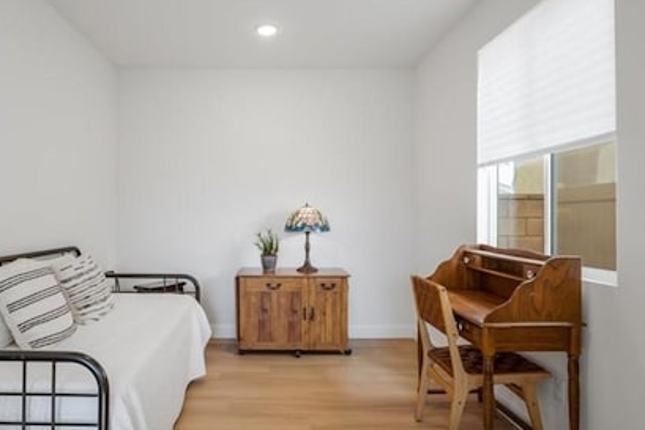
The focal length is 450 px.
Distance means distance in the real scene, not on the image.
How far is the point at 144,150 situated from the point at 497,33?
299cm

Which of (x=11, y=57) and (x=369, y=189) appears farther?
(x=369, y=189)

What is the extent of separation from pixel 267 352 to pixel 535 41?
2829 mm

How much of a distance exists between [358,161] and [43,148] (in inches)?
103

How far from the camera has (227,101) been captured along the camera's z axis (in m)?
4.09

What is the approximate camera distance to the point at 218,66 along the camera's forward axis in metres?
4.02

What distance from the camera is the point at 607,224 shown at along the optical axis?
2.07 metres

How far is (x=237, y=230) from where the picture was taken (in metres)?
4.11

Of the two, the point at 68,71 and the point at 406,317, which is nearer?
the point at 68,71

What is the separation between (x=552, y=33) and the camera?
233 cm

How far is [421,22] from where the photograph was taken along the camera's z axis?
10.8 feet

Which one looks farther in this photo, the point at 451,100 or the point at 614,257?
the point at 451,100

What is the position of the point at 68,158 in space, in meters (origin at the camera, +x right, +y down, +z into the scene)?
(-1.81, -0.40, 3.00)

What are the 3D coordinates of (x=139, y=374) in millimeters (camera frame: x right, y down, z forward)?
(-710, 614, 1654)

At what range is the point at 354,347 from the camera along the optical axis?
395 centimetres

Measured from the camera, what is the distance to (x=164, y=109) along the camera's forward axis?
4.03 m

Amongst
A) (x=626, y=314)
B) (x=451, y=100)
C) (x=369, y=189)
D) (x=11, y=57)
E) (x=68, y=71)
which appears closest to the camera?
(x=626, y=314)

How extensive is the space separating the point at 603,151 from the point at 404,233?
2285 millimetres

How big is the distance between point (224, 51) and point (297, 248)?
1853 mm

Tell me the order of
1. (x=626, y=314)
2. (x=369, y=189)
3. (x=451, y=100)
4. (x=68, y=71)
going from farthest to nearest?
(x=369, y=189) → (x=451, y=100) → (x=68, y=71) → (x=626, y=314)

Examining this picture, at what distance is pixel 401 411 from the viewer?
268 cm

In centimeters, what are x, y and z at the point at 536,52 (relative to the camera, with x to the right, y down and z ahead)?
(109, -84, 248)

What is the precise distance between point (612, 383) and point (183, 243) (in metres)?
3.27
